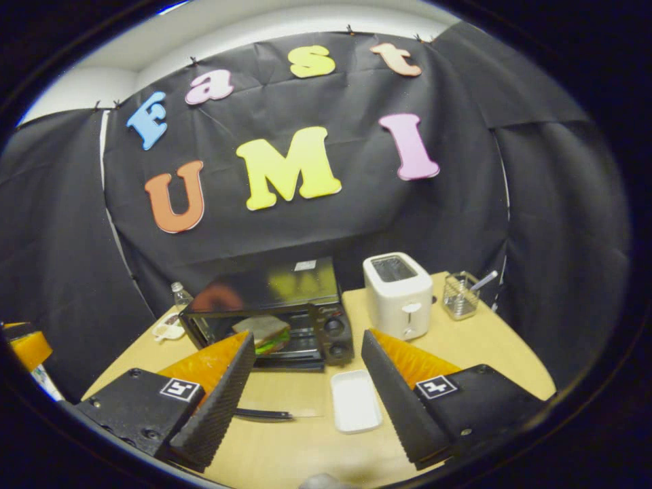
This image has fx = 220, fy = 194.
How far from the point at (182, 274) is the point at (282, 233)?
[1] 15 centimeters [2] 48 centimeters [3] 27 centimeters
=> [2]
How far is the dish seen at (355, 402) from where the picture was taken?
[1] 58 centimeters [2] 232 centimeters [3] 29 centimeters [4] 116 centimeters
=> [3]
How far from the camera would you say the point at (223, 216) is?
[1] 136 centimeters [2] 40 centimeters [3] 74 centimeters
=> [3]
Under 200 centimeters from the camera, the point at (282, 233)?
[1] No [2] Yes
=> [2]
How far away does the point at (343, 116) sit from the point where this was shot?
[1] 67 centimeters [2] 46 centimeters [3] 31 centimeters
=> [1]
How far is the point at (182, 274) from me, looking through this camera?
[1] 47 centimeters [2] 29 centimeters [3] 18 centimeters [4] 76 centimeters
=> [4]
